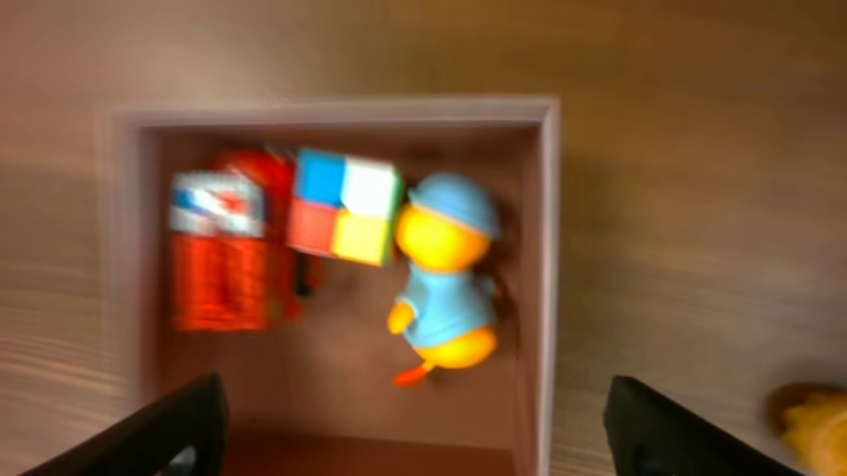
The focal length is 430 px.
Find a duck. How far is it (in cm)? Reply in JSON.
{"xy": [442, 316], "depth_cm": 22.7}
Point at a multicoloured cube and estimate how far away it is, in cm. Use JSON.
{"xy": [348, 187], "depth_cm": 22.7}
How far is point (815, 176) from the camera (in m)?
0.249
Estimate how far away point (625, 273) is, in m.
0.261
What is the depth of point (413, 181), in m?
0.270
